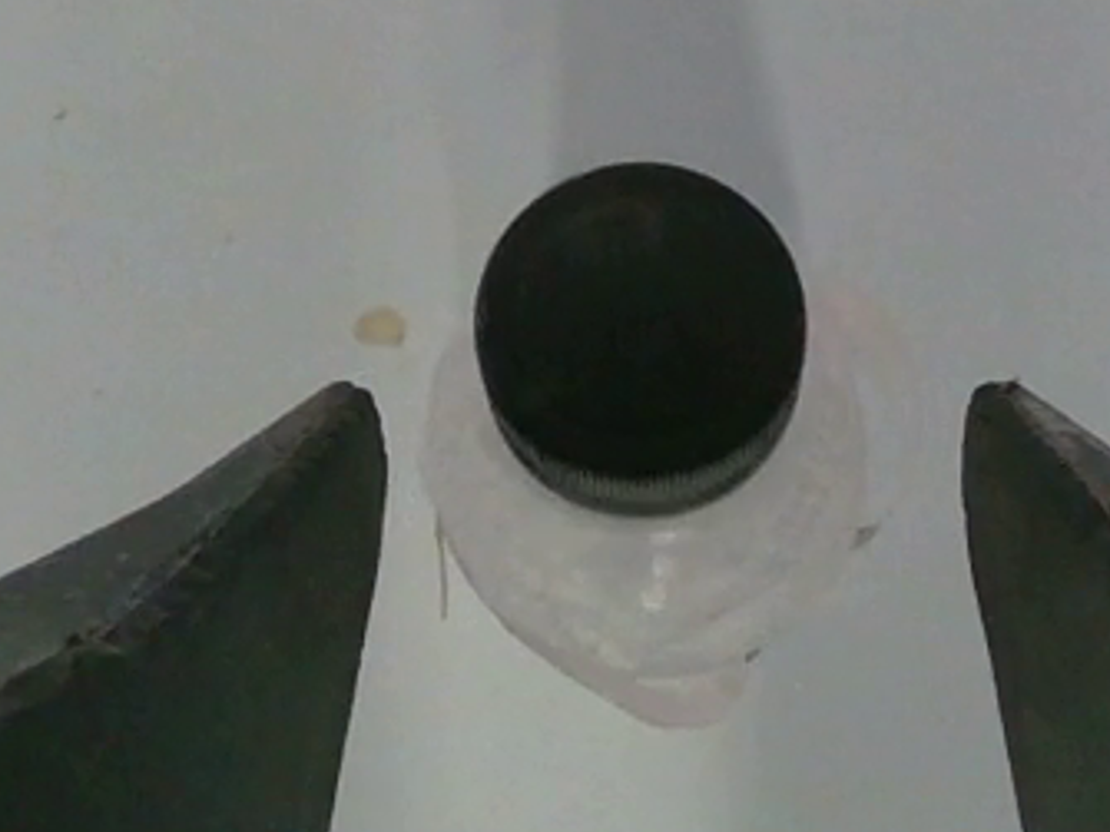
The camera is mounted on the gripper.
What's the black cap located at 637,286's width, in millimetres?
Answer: around 29 mm
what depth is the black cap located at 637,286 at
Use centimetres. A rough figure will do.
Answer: around 12 cm
